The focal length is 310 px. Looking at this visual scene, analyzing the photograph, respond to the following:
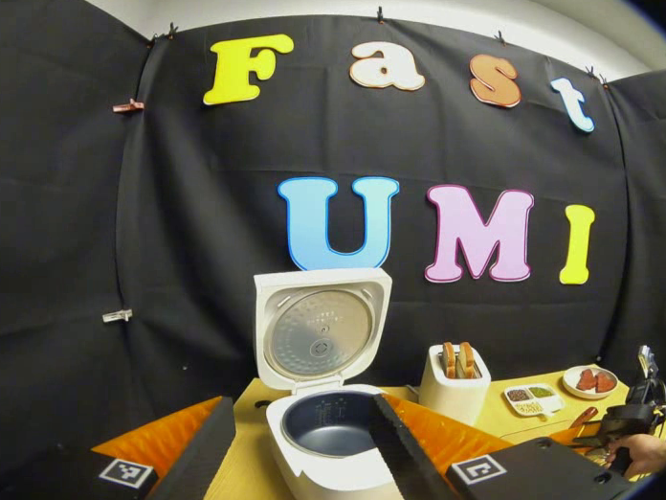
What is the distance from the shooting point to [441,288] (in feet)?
2.712

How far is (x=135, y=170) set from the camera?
2.514 feet

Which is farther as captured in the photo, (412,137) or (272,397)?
(412,137)

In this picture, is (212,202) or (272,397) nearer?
(272,397)

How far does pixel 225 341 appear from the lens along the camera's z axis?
33.38 inches

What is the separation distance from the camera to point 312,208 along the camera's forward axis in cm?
81.6

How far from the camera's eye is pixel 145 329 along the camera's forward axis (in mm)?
784

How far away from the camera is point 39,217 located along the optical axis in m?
0.472

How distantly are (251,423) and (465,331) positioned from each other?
2.147 ft

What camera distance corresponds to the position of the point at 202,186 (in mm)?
799

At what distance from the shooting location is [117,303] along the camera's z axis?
72.6 cm

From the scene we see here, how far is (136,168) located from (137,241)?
0.863 ft

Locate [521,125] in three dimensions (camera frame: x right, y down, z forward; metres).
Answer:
(0.619, -0.449, 0.777)

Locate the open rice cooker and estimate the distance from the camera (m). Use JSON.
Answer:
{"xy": [330, 446], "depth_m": 0.455}

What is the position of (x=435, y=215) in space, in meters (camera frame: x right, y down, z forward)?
(0.287, -0.110, 0.813)

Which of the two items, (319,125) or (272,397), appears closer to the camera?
(272,397)

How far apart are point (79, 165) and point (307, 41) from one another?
2.675 feet

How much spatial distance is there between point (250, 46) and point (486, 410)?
1.386 meters
